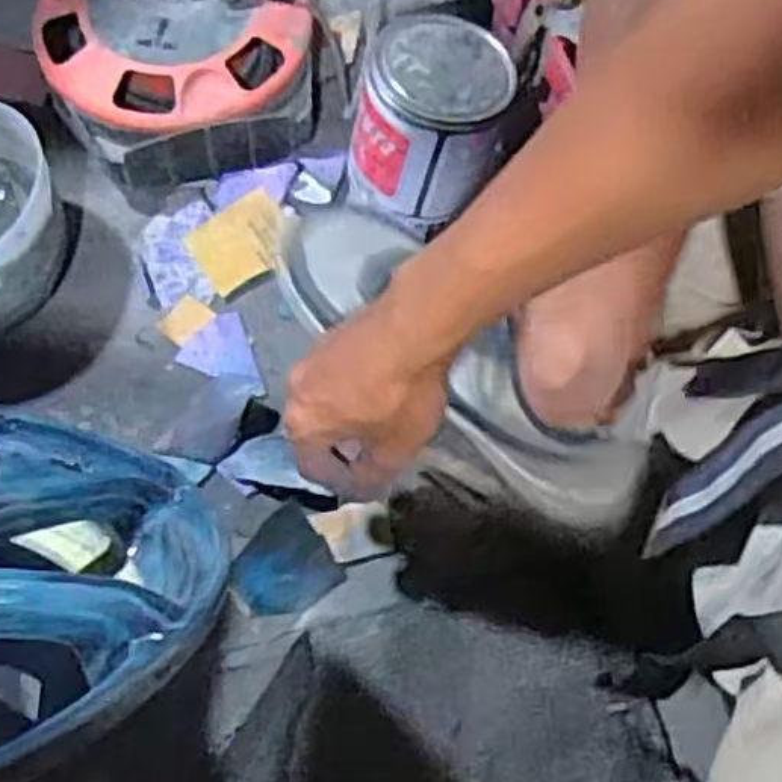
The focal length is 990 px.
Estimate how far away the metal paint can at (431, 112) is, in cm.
73.1
